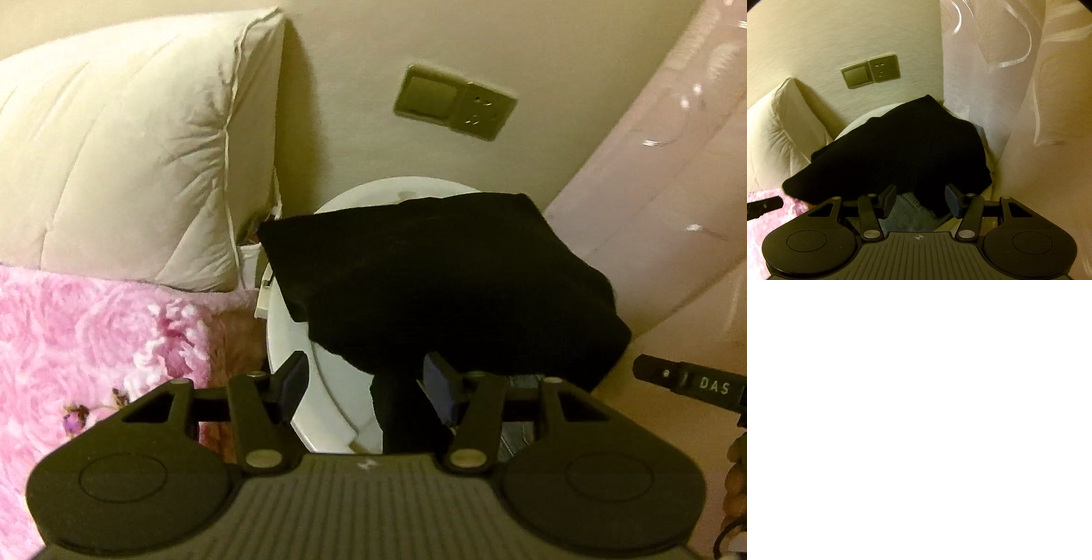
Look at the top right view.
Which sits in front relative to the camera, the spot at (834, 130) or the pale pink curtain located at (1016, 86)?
pale pink curtain located at (1016, 86)

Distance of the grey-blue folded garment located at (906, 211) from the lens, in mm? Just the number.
270

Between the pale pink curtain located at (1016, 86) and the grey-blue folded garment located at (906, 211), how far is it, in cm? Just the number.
27

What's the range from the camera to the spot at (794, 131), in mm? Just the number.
370

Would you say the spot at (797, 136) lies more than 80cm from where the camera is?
no

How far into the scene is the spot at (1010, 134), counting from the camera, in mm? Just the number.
246

